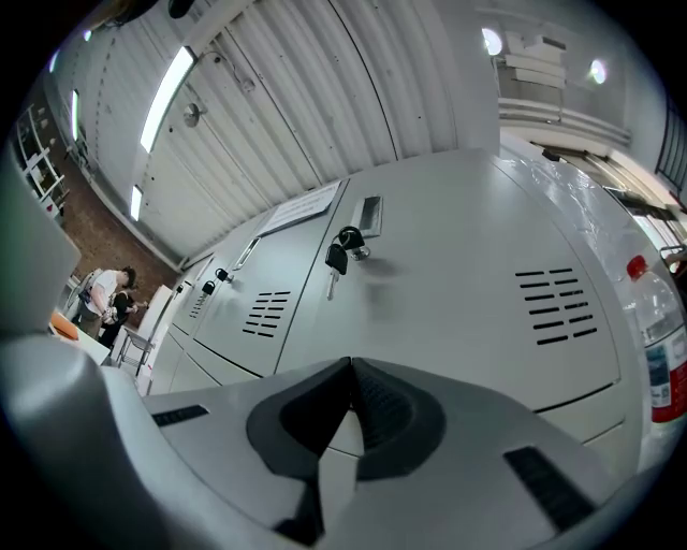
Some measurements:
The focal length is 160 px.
Which is at less depth: the point at (278, 281) or the point at (272, 190)?
(a) the point at (278, 281) (b) the point at (272, 190)
a
Estimate how far from the lens the point at (318, 157) is.
(a) 0.6 metres (b) 1.2 metres (c) 2.3 metres
b
Now find how far the point at (318, 157) is from the point at (272, 190).
(a) 0.4 metres (b) 0.7 metres
b
How far does the camera sit from the point at (221, 223)?
(a) 0.3 metres (b) 1.1 metres (c) 0.6 metres (d) 2.1 metres
d
whats closer to the camera the point at (315, 312) or the point at (216, 244)
(a) the point at (315, 312) (b) the point at (216, 244)
a
Measure how far the point at (216, 244) and the point at (315, 312) are from each other.
(a) 1.5 metres (b) 1.0 metres (c) 2.1 metres (d) 3.2 metres
d
